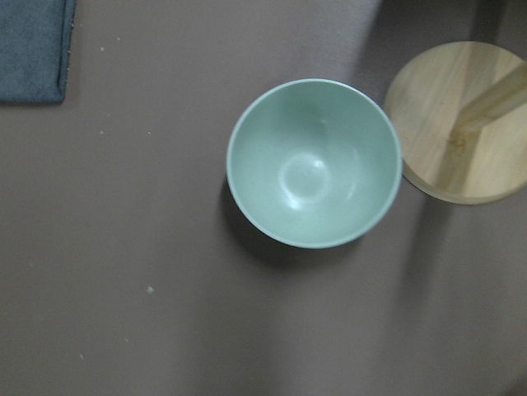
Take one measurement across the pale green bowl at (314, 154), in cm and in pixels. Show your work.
True span ≈ 13.4 cm
Edge pixels: (226, 163), (401, 163)
Span in pixels = 401 - 226 = 175 px
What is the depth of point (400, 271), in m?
0.33
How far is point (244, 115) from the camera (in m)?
0.30
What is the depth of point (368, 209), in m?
0.30
